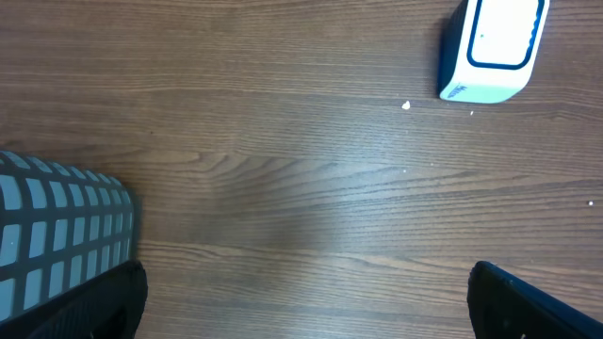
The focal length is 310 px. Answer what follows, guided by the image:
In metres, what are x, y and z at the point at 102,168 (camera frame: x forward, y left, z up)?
(0.420, 0.278, 0.004)

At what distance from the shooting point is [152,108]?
0.424m

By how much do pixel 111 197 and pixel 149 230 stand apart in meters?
0.100

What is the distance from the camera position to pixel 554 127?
0.409 metres

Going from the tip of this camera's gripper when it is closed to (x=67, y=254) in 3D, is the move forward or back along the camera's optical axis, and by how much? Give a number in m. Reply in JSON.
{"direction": "forward", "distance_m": 0.159}

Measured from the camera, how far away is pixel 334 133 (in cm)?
41.5

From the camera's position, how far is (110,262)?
32.3cm

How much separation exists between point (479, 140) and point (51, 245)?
1.567 feet

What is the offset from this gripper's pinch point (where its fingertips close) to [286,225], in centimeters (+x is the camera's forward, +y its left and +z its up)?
(31.4, 2.1, -3.9)

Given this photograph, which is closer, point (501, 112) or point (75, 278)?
point (75, 278)

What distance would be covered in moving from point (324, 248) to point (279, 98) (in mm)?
212

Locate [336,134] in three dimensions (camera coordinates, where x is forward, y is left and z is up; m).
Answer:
(0.415, -0.045, 0.050)

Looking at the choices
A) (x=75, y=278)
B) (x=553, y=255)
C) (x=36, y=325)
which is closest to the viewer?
(x=36, y=325)

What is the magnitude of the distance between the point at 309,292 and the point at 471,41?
363 millimetres

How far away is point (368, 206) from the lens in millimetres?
408

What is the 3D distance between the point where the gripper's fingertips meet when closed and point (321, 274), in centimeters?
32.7

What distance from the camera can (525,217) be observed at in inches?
15.85

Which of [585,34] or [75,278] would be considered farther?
[585,34]

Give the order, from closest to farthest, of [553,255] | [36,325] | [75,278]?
[36,325] → [75,278] → [553,255]

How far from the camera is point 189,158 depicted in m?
0.418

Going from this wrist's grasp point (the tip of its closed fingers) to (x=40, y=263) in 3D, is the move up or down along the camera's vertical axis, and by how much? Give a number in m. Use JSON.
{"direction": "down", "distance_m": 0.035}

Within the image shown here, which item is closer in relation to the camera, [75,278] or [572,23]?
[75,278]

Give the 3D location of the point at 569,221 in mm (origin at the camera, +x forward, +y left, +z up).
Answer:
(401, -353, -67)

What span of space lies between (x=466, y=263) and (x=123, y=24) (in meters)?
0.577

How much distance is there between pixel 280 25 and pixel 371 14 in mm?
129

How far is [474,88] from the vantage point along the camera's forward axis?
0.372 meters

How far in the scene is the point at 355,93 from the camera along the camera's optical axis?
418mm
